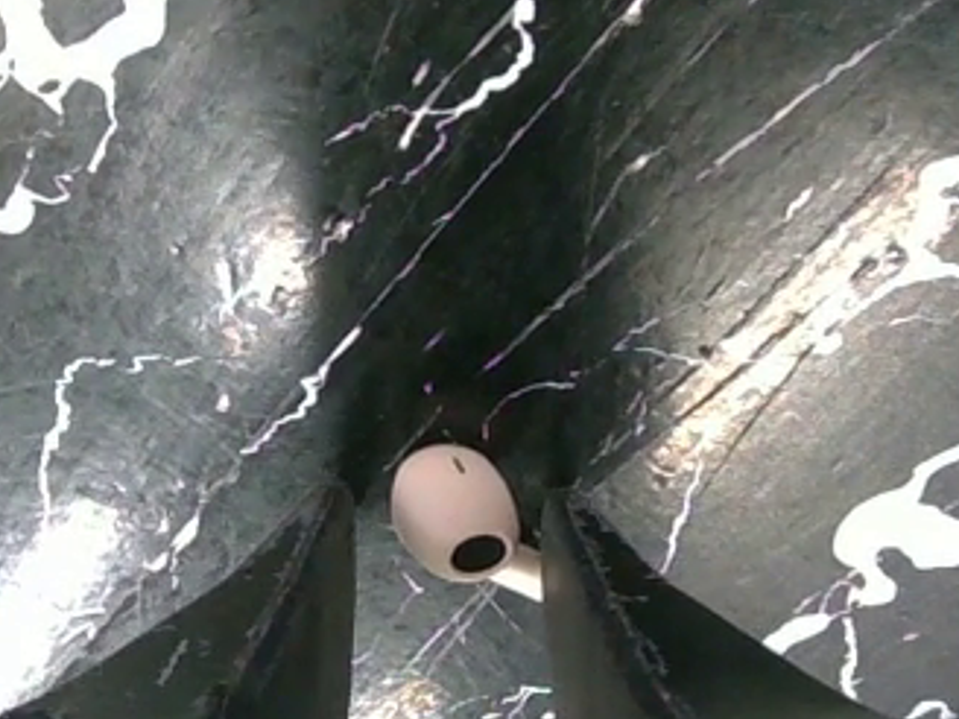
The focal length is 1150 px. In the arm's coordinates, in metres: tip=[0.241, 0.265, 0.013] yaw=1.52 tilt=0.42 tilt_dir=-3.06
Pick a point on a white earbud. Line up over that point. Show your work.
White earbud: at (451, 498)
Where the gripper would land: (439, 506)
Gap right in the picture ~ 0.002 m
Gap up in the picture ~ 0.004 m
Picture right, in the arm's axes = (cos(yaw), sin(yaw)) = (cos(1.52), sin(1.52)) = (0.051, 0.999)
Picture up, in the arm's axes = (-sin(yaw), cos(yaw)) = (-0.999, 0.051)
Move = gap right * picture right + gap up * picture up = 0.002 * (0.051, 0.999) + 0.004 * (-0.999, 0.051) = (-0.004, 0.002) m
Target = tip + move = (0.241, 0.265) + (-0.004, 0.002) = (0.237, 0.267) m
Distance to move = sqrt((-0.004)**2 + 0.002**2) = 0.004 m
Lined up already (within 0.02 m)? 0.004 < 0.02, so yes
